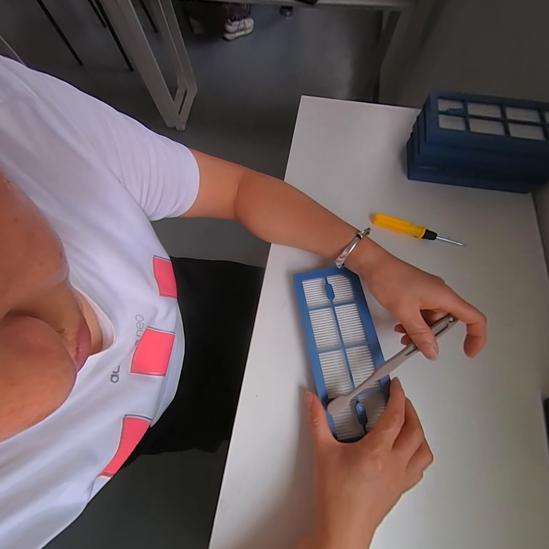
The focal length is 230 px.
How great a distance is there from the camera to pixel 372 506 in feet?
0.68

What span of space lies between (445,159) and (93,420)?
0.54 m

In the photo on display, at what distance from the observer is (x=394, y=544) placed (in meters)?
0.25

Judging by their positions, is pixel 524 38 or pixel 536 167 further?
pixel 524 38

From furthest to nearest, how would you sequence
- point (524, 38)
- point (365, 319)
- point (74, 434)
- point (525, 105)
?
point (524, 38)
point (525, 105)
point (365, 319)
point (74, 434)

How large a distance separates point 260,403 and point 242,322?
0.797 feet

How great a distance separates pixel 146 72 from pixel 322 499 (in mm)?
1589

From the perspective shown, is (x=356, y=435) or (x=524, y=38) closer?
(x=356, y=435)

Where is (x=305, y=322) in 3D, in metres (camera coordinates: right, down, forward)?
(0.041, 0.063, 0.303)

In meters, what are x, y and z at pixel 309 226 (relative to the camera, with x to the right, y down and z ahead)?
(0.044, -0.061, 0.293)

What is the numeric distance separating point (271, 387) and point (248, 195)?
0.25 metres

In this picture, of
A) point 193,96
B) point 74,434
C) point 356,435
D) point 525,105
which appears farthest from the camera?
point 193,96

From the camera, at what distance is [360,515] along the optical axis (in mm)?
203

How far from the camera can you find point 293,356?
0.988ft

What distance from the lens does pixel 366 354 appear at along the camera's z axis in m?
0.28

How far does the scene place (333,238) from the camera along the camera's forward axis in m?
0.28

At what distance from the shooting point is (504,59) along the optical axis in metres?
1.02

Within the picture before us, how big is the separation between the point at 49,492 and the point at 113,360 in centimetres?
9.8

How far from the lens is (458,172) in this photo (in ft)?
1.19

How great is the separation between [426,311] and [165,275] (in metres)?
0.32

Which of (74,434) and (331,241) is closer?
(74,434)

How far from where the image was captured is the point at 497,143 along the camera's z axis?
320mm

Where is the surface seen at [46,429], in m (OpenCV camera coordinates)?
(-0.168, 0.114, 0.172)
